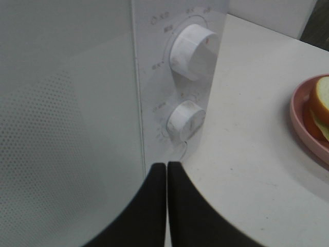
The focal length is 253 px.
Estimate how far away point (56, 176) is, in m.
0.164
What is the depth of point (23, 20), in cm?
10.9
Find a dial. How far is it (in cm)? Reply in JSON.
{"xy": [186, 122], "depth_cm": 23.8}
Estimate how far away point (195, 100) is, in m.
0.270
